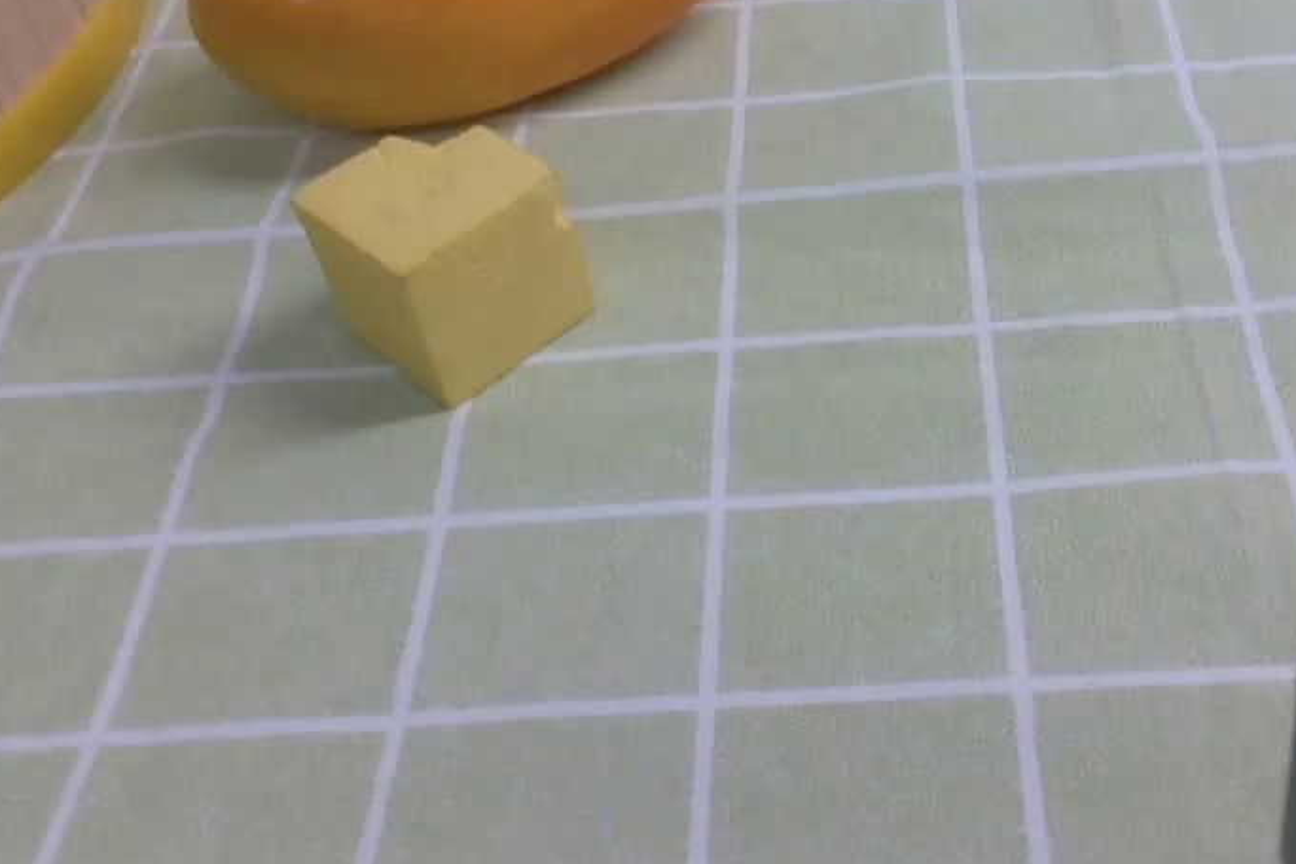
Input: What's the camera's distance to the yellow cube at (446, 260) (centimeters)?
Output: 30.5 cm
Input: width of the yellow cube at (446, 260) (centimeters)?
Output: 4.9 cm
